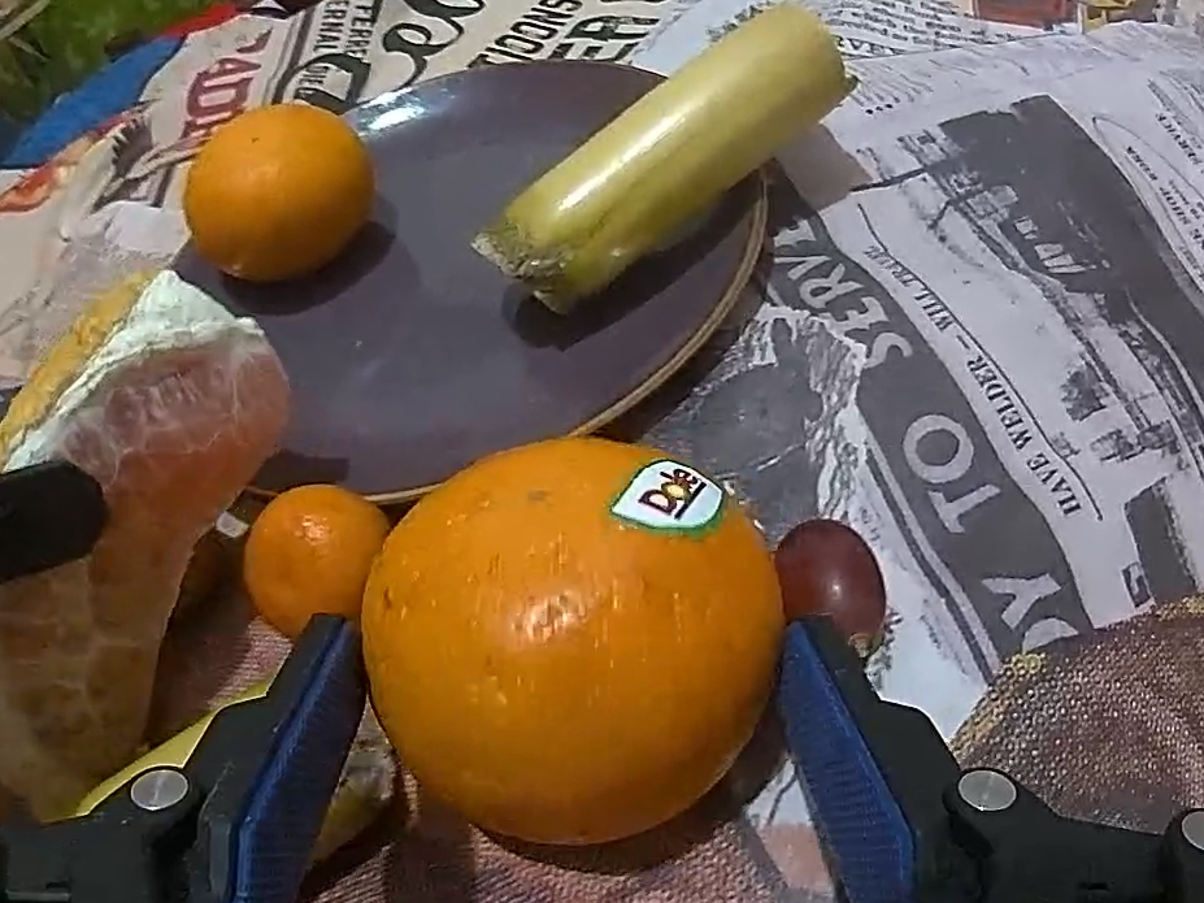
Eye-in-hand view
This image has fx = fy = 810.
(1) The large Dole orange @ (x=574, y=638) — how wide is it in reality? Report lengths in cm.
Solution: 6.1 cm
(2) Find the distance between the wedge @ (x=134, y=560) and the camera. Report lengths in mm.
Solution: 143 mm
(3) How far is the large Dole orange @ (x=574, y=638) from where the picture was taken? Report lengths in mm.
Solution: 99 mm
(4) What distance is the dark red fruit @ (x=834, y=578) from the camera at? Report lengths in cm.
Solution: 13.2 cm
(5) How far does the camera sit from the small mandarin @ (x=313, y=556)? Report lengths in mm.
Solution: 149 mm
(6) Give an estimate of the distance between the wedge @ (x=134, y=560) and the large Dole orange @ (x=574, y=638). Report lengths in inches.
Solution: 3.8 in
